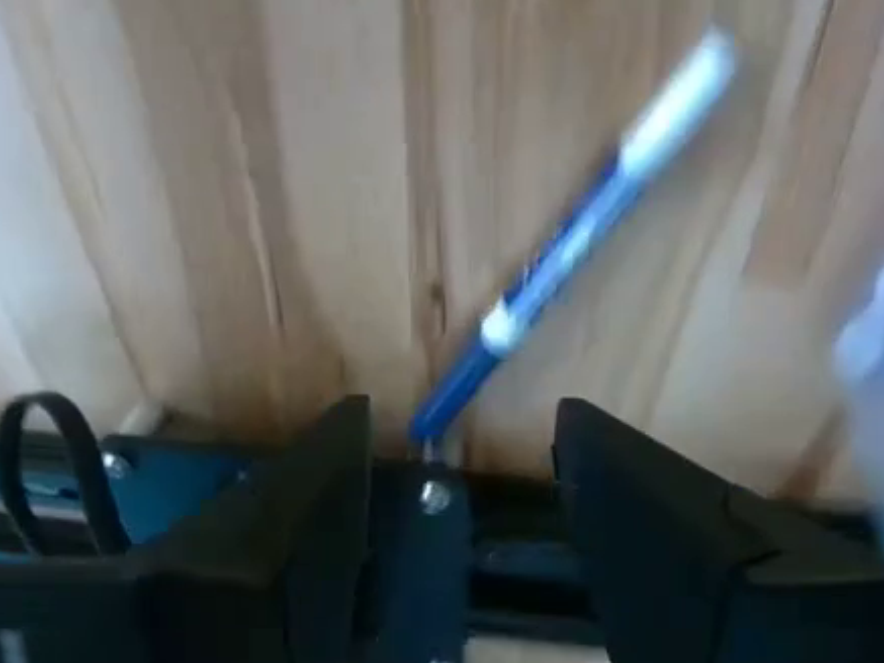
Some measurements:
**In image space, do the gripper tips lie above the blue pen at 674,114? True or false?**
False.

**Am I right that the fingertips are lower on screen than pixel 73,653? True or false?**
False.

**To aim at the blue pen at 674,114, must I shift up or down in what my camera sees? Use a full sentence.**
In my own camera frame, to point at the blue pen at 674,114 I have to go up.

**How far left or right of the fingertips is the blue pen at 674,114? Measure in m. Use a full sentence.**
Taken left-right from the claw, the blue pen at 674,114 is located 0.05 m to the right.

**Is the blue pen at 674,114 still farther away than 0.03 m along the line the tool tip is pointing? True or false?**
true

